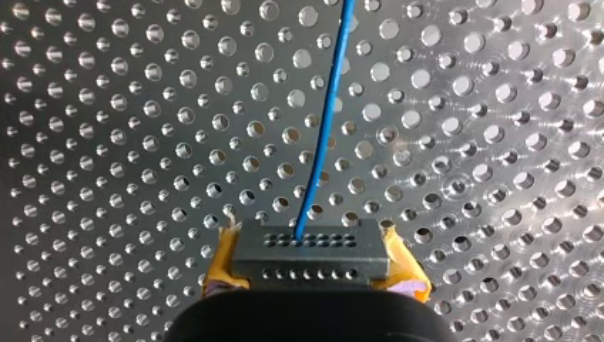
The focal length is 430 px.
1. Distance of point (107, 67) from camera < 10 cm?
No
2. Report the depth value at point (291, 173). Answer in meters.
0.239
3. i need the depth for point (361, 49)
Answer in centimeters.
21.4
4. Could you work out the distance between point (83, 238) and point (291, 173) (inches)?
5.7
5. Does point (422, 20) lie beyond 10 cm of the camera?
Yes
